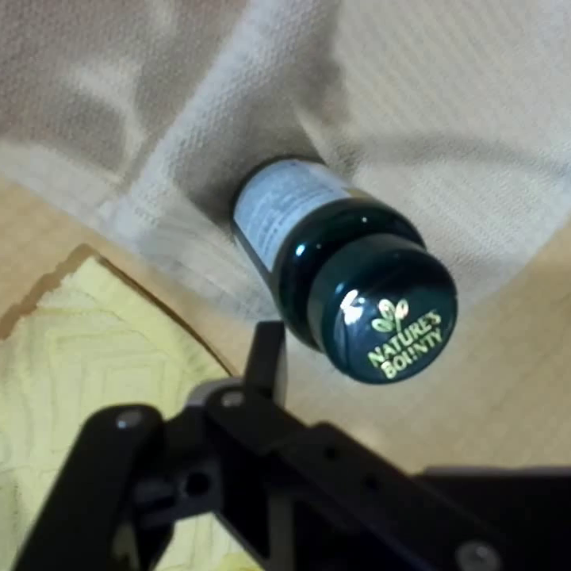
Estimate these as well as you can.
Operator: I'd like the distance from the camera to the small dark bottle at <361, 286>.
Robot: Its depth is about 14.8cm.
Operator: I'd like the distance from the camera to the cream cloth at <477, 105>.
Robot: Its depth is about 24.9cm.
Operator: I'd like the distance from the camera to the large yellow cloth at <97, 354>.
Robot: Its depth is about 23.4cm.
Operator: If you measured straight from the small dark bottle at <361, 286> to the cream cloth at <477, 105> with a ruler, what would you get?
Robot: About 13.8cm, straight-line.
